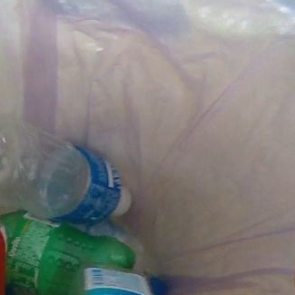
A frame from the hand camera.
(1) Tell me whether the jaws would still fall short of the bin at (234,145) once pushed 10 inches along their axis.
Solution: no
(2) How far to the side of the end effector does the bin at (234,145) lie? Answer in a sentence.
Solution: With respect to the gripper tips, the lateral displacement of the bin at (234,145) is 6.9 centimeters right.
